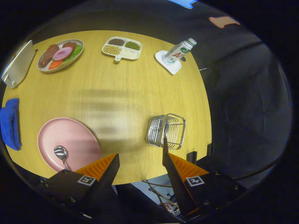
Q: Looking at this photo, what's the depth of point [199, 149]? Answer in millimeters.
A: 458 millimeters.
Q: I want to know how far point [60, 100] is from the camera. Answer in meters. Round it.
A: 0.22 meters.
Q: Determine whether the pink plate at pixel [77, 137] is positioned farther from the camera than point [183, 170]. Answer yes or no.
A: Yes.
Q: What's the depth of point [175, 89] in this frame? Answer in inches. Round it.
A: 18 inches.
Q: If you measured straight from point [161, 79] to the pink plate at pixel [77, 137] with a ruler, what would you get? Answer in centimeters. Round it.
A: 40 centimeters.
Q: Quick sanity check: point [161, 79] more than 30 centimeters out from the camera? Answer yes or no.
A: Yes.
